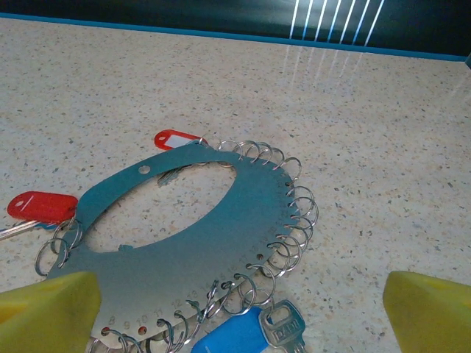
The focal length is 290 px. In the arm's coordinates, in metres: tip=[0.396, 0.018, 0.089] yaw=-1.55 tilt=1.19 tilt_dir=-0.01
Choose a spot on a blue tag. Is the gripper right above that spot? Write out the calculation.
Blue tag: pixel (232, 337)
Spot straight below the gripper: (229, 342)
Error right in the image ≈ 0.001 m
Error up in the image ≈ 0.003 m
Image right, in the arm's axes = (cos(yaw), sin(yaw)) = (cos(-1.55), sin(-1.55)) = (0.021, -1.000)
Image up, in the arm's axes = (-sin(yaw), cos(yaw)) = (1.000, 0.021)
Move = error right × image right + error up × image up = 0.001 × (0.021, -1.000) + 0.003 × (1.000, 0.021) = (0.003, -0.001) m
New position = tip + move = (0.396, 0.018) + (0.003, -0.001) = (0.399, 0.017) m
Length of the move = √(0.003² + (-0.001)²) = 0.003 m
Lined up (within 0.02 m)? 0.003 < 0.02, so yes
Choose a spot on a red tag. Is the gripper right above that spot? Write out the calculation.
Red tag: pixel (40, 206)
Spot straight below the gripper: (229, 342)
Error right in the image ≈ -0.130 m
Error up in the image ≈ 0.080 m
Image right, in the arm's axes = (cos(yaw), sin(yaw)) = (cos(-1.55), sin(-1.55)) = (0.021, -1.000)
Image up, in the arm's axes = (-sin(yaw), cos(yaw)) = (1.000, 0.021)
Move = error right × image right + error up × image up = -0.130 × (0.021, -1.000) + 0.080 × (1.000, 0.021) = (0.077, 0.132) m
New position = tip + move = (0.396, 0.018) + (0.077, 0.132) = (0.473, 0.150) m
Length of the move = √(0.077² + 0.132²) = 0.153 m
Lined up (within 0.02 m)? 0.153 ≥ 0.02, so no
